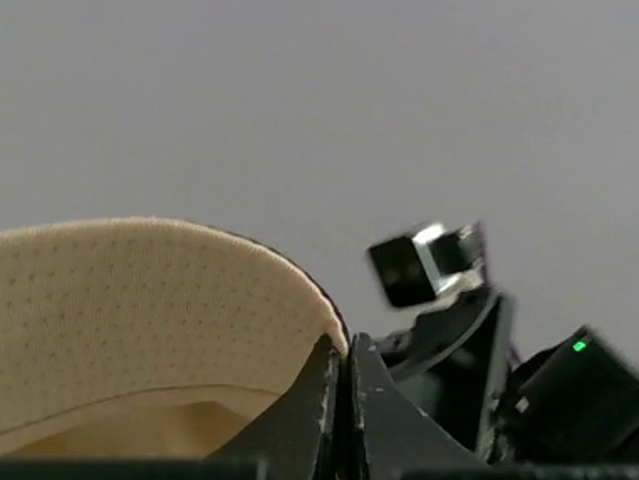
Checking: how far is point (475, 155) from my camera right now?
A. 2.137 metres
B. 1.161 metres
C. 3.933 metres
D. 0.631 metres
D

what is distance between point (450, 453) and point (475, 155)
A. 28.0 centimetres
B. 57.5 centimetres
B

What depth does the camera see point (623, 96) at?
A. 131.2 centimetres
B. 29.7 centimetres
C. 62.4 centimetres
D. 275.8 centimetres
C

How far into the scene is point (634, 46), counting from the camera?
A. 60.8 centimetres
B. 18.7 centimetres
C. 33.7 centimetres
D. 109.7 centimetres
A

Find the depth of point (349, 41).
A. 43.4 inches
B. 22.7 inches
B

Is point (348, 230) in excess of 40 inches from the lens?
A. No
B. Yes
A

